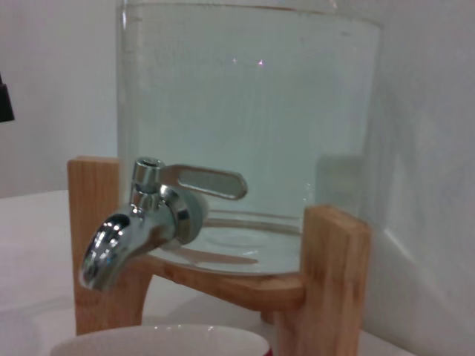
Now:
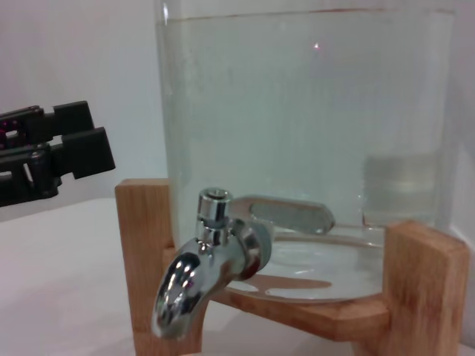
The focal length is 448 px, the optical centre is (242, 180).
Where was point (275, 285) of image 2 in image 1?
[205, 259]
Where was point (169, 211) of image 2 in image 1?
[118, 189]
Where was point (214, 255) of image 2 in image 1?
[144, 219]
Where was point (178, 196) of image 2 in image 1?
[123, 171]
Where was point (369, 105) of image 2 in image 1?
[297, 98]
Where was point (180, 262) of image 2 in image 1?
[111, 221]
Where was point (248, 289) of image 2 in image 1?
[180, 261]
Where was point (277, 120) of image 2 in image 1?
[214, 103]
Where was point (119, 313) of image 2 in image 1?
[68, 294]
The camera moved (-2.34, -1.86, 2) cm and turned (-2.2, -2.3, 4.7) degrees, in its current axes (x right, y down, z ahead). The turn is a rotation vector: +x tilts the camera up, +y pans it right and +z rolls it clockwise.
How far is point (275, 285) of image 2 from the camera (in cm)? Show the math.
Match in image 1: (205, 259)
Lens distortion: small
Corrected for the turn = (205, 259) rotated by (2.2, 2.3, -4.7) degrees = (229, 243)
Parallax in x = 229 − 275 = -46 px
Pixels from centre = 229 − 242 = -13 px
Depth = (focal length × move right − pixels from centre × move ahead) ÷ parallax = (448 × (-2.34) − (-13) × 2) ÷ (-46) = (-1048.32 − (-26)) ÷ (-46) = -1022.32 ÷ (-46) = 22.2 cm
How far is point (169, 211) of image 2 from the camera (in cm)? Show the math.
Match in image 1: (118, 189)
Lens distortion: small
Corrected for the turn = (118, 189) rotated by (2.2, 2.3, -4.7) degrees = (138, 181)
Parallax in x = 138 − 169 = -31 px
Pixels from centre = 138 − 242 = -104 px
Depth = (focal length × move right − pixels from centre × move ahead) ÷ parallax = (448 × (-2.34) − (-104) × 2) ÷ (-31) = (-1048.32 − (-208)) ÷ (-31) = -840.32 ÷ (-31) = 27.1 cm
